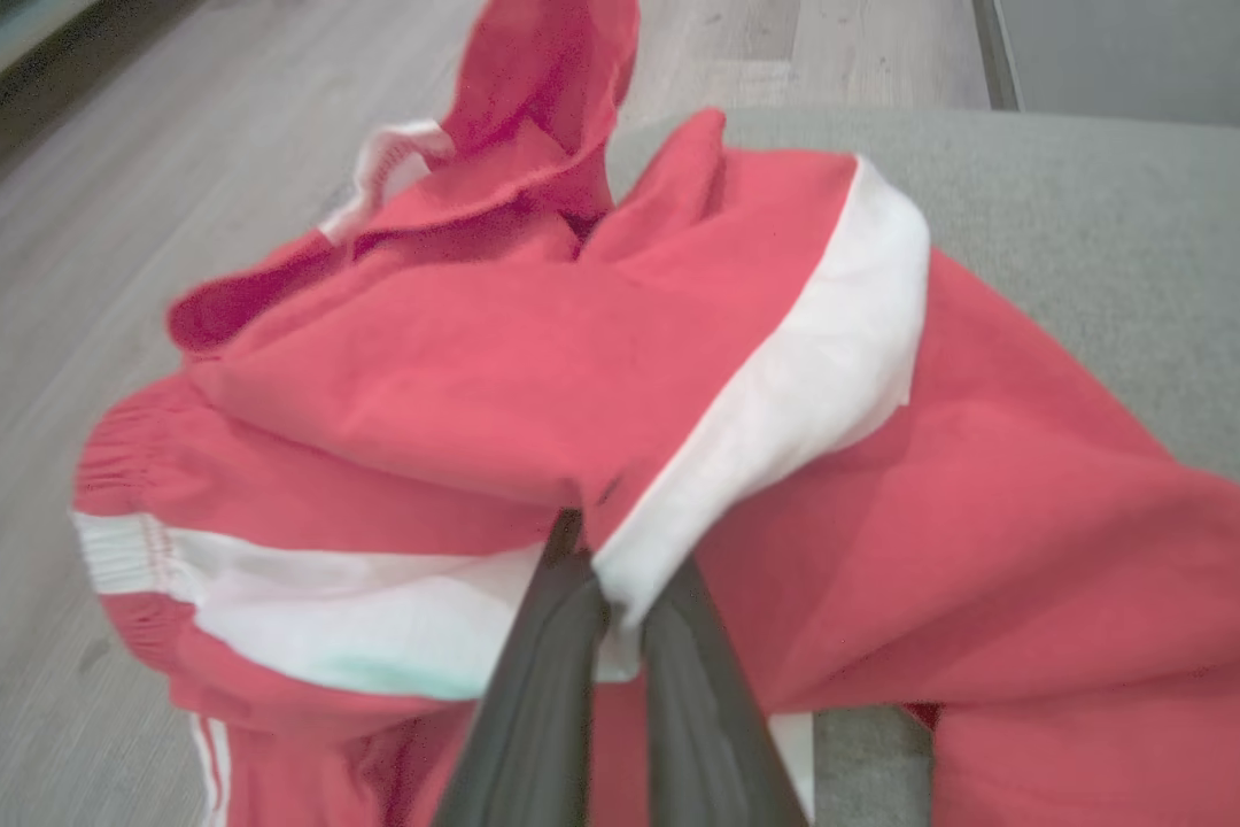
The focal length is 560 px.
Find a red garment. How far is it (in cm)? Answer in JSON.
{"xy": [434, 392], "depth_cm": 10.3}
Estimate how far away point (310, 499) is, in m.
0.116
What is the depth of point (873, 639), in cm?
9.7
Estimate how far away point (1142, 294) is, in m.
0.156
